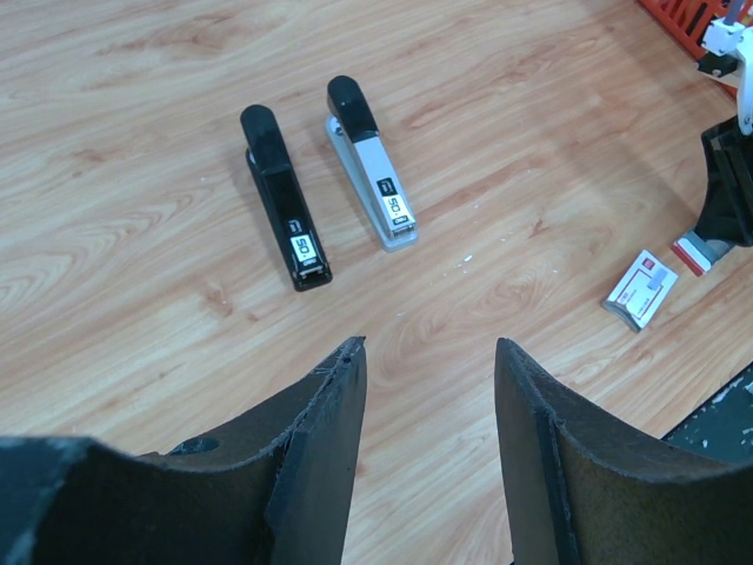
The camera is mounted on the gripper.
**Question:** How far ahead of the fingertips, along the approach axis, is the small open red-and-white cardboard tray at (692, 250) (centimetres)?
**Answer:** approximately 24.3 cm

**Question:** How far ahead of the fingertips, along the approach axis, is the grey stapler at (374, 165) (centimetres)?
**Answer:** approximately 26.1 cm

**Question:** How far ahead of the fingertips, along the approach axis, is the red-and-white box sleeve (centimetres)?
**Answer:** approximately 19.7 cm

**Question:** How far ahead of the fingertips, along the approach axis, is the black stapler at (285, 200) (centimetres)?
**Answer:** approximately 22.1 cm

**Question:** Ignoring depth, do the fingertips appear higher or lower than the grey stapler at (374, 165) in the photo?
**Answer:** lower

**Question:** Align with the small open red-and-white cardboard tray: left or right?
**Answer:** right

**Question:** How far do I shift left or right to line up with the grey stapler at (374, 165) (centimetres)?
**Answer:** 4.8 cm left

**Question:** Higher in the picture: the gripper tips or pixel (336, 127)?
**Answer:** pixel (336, 127)

